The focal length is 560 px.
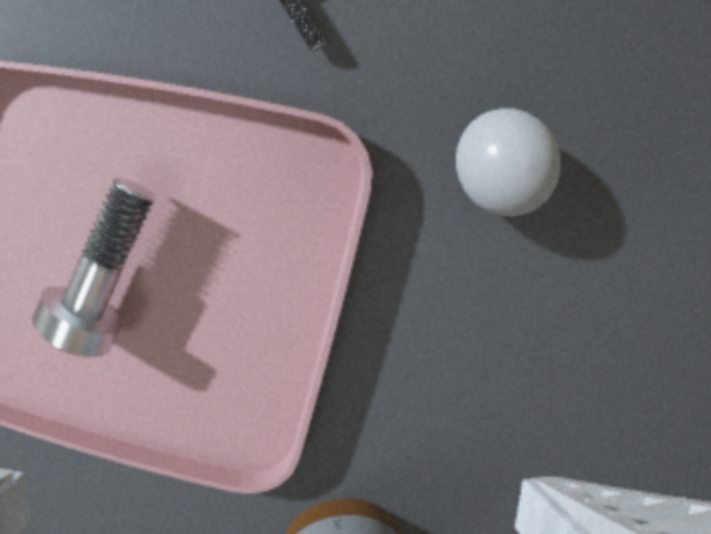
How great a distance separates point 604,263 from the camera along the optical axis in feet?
0.834

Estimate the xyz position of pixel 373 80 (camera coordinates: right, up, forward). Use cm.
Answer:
(0.9, 7.9, 22.9)

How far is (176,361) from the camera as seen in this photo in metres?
0.242

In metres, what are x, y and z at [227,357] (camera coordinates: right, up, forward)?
(-0.057, -0.041, 0.244)

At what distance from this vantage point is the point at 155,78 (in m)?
0.220

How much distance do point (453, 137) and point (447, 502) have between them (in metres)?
0.180

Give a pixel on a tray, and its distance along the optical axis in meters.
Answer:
[184,288], 0.236 meters

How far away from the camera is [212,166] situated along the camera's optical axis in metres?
0.227

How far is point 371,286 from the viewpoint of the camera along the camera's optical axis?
0.246 m

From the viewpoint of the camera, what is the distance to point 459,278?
0.817 feet

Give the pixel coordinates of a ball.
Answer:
(508, 162)

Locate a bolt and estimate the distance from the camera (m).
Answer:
[94, 278], 0.203 m

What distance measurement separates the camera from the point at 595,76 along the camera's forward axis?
0.776 ft

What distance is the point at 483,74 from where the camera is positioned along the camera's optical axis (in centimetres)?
23.2
